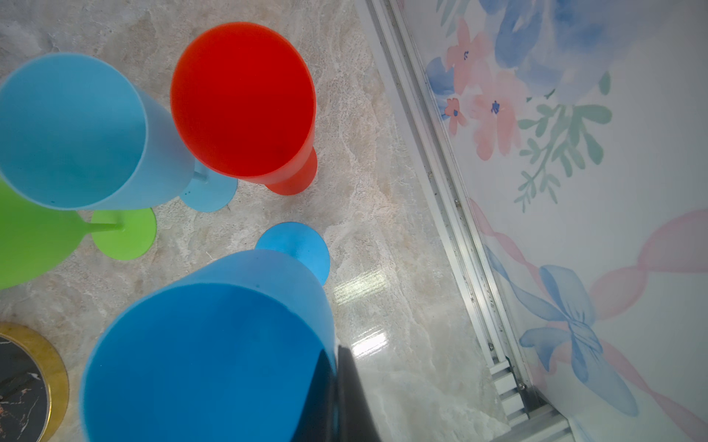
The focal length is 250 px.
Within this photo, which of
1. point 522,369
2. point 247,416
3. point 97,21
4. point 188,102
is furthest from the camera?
point 522,369

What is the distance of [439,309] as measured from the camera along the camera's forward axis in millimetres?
326

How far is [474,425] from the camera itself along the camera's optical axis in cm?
32.9

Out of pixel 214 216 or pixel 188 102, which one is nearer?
pixel 188 102

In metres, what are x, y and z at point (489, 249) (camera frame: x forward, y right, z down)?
(0.351, 0.214, 0.038)

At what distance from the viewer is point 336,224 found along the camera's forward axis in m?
0.32

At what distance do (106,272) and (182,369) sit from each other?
11.02 inches

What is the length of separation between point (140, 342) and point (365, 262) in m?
0.25

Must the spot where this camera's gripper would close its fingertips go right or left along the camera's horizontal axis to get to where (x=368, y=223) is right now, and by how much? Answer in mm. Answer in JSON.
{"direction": "right", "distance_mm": 38}

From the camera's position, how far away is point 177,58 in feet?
0.99

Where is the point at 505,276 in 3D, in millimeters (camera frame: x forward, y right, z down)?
(336, 228, 70)

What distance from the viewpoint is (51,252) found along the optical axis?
190 millimetres

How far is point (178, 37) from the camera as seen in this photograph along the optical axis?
30.4 cm

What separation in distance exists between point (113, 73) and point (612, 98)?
316 millimetres

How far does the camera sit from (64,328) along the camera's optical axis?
0.29m

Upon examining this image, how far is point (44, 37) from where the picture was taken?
29.4cm

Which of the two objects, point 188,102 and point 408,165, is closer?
point 188,102

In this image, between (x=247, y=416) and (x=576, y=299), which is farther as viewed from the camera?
(x=576, y=299)

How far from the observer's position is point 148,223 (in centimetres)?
30.0

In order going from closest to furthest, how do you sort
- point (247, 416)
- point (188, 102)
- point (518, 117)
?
point (247, 416), point (188, 102), point (518, 117)

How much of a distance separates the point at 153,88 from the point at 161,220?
5.93 inches

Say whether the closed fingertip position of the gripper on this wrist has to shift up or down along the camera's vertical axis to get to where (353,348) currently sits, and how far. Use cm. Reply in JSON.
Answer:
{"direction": "down", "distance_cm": 10.2}

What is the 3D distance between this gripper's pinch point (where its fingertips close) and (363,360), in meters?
0.26

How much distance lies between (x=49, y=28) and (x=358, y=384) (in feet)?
1.60

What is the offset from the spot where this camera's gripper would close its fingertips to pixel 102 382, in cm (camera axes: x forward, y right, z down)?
(-1.1, -8.1, 0.0)

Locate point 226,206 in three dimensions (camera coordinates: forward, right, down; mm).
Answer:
(308, -139, -17)

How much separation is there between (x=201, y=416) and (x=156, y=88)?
1.124ft
